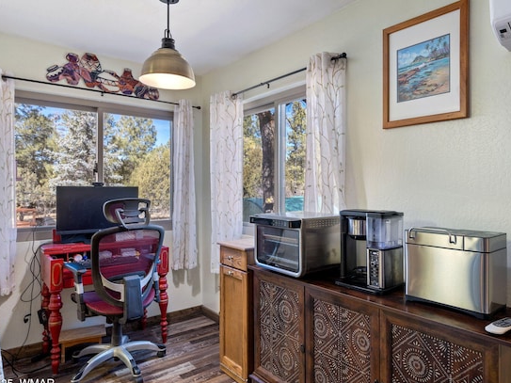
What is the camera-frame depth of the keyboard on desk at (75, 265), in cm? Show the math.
Edges: (64, 266), (91, 264)
True span across the view ≈ 19.9 cm
Span in pixels = √((91 - 64)² + (266 - 264)²) = 27 px
Focal length ≈ 360 px
Depth = focal length × true span / span in pixels = 360 × 19.9 / 27 = 265.3 cm
